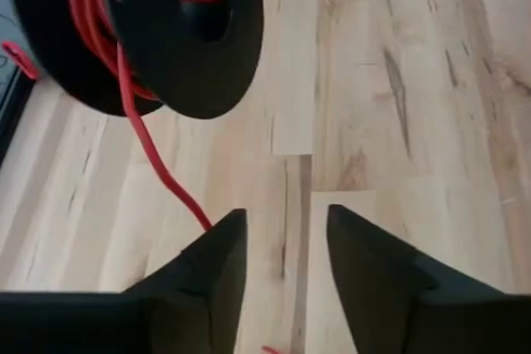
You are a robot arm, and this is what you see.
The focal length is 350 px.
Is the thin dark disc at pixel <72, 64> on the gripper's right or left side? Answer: left
